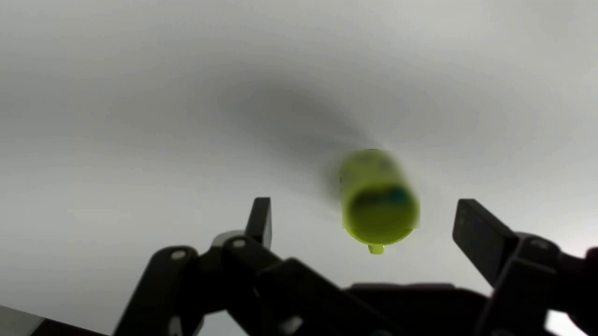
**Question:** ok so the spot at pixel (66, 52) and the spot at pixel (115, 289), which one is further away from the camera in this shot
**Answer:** the spot at pixel (115, 289)

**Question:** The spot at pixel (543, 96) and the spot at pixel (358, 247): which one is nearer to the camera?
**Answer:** the spot at pixel (543, 96)

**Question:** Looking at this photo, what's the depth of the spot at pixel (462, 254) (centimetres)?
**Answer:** 51.4 cm

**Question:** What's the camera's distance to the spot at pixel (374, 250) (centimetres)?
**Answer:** 42.5 cm

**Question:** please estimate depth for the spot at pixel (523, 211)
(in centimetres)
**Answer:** 47.7 cm

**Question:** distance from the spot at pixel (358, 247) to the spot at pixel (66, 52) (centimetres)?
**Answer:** 46.8 cm

